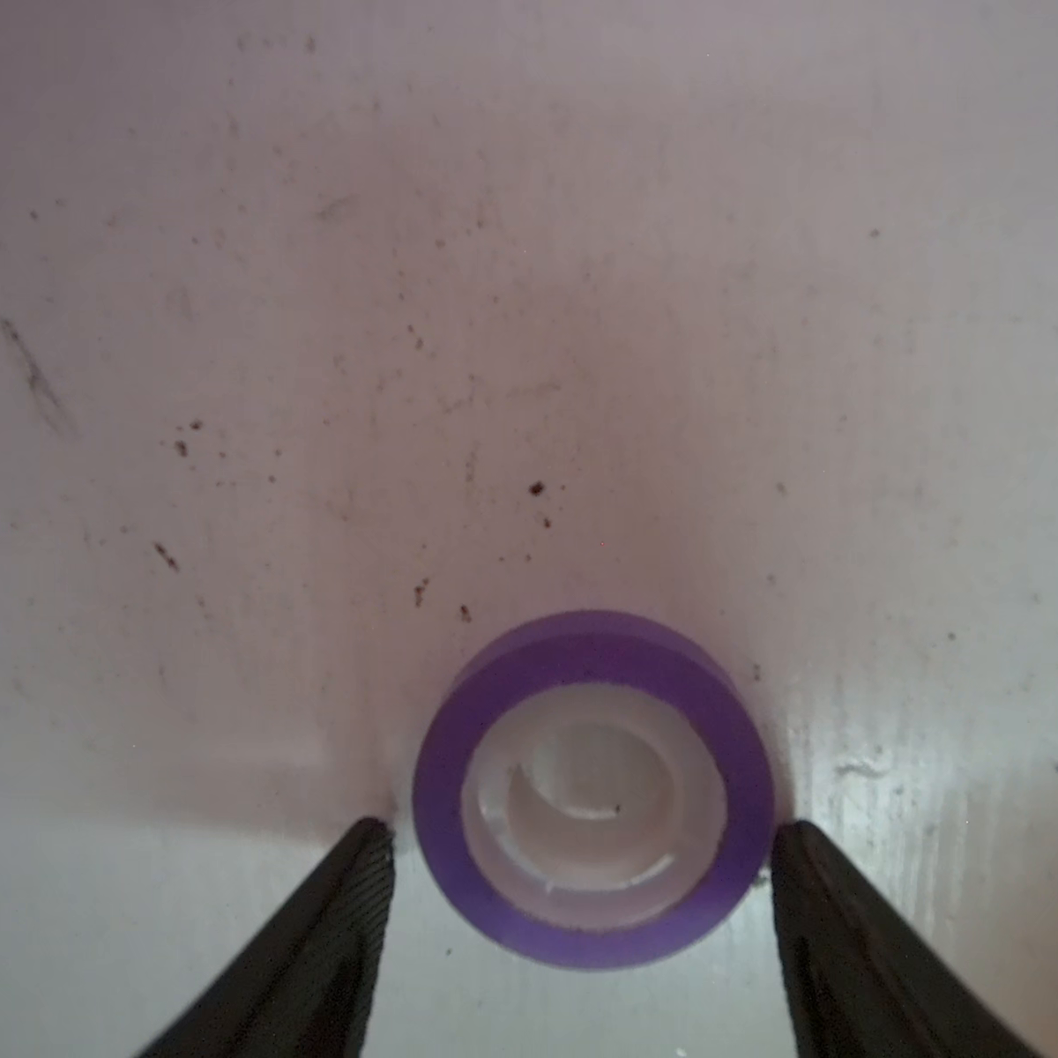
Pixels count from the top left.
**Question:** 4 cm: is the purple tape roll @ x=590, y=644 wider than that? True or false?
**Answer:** true

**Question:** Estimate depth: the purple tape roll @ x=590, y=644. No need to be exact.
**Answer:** 9 cm, roughly.

